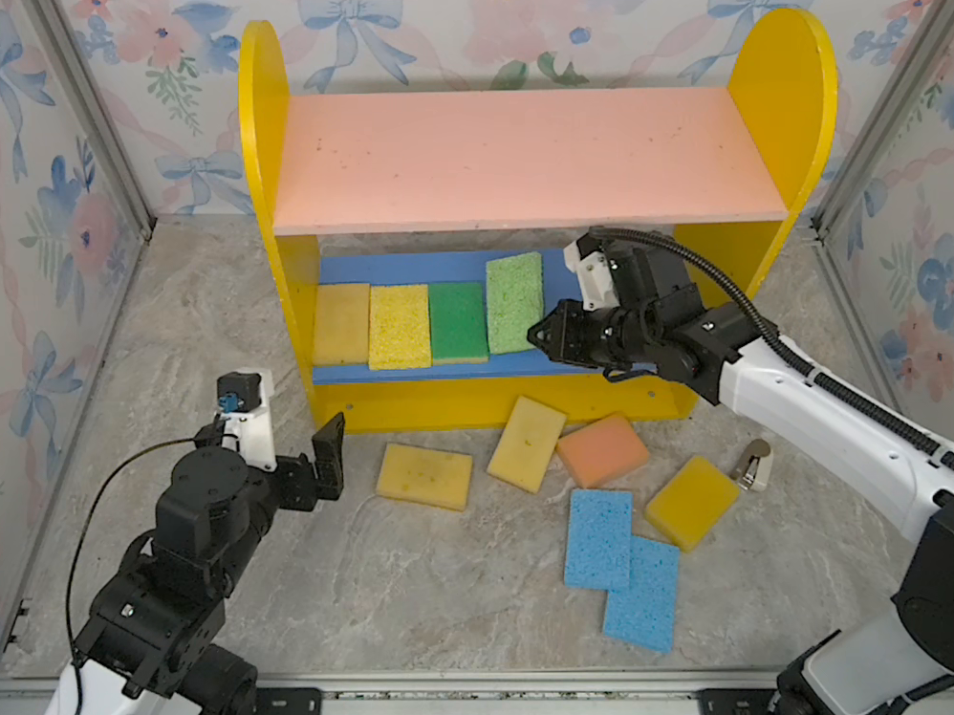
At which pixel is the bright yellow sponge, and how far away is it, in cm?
(400, 331), 89.2 cm
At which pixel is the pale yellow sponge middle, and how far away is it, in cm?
(341, 309), 90.9 cm
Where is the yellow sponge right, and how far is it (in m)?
(690, 508), 0.906 m
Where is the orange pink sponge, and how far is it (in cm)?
(600, 451), 94.5 cm
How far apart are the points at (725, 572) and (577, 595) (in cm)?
18.5
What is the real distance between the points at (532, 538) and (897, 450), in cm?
49.0
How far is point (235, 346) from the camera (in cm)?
106.8
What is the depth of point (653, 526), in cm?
89.3
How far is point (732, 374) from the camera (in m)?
0.578
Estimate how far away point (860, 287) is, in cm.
119.3
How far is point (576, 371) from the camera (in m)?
0.771
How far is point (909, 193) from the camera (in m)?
1.062
